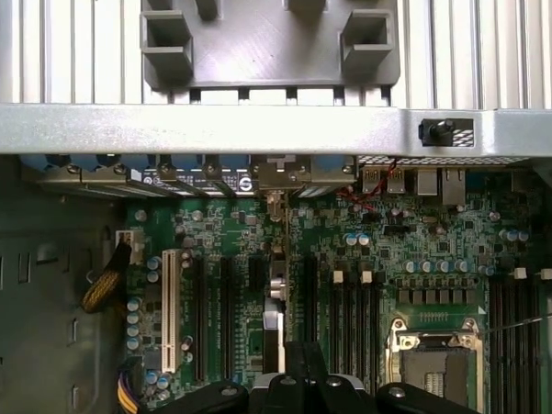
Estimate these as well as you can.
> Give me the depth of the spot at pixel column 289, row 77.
29.5 centimetres, roughly.
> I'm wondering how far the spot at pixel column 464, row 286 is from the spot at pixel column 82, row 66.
About 35.1 centimetres apart.
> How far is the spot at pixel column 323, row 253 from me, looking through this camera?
Roughly 27.1 centimetres.
